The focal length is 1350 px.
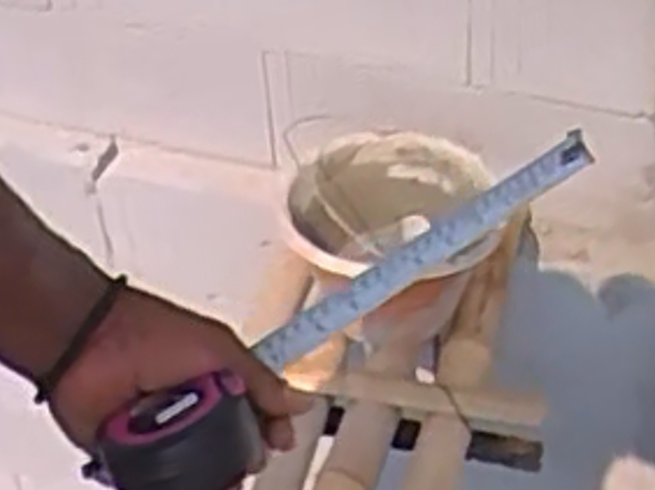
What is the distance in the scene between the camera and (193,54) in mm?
1928

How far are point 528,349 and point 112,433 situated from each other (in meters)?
1.426

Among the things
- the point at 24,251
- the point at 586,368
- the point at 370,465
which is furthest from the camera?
the point at 586,368

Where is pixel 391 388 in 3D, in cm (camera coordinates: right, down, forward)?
(7.6, 17.2, 160.0)

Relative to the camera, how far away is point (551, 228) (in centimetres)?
188.0

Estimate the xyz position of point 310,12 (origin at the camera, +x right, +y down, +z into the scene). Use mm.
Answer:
(-22, -307, 1791)

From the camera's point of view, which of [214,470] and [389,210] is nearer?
[214,470]

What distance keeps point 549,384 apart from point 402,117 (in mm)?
473

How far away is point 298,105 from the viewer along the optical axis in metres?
1.904

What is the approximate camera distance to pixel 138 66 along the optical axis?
1.975 metres

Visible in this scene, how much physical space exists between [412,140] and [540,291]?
407 mm

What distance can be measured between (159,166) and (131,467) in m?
1.434

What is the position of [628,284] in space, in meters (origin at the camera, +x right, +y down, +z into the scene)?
(0.413, 0.054, 1.828)

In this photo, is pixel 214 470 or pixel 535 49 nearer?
pixel 214 470

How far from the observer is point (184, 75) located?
1955mm

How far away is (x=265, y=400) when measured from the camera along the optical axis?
659mm

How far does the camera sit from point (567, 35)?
5.481 feet

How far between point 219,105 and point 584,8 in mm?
573

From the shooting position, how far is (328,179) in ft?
5.375

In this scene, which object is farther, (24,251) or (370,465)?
(370,465)

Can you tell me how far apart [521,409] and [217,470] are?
3.186 feet

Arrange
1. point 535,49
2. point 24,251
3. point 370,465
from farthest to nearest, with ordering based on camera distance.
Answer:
point 535,49 → point 370,465 → point 24,251

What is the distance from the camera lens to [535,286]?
195.8 centimetres
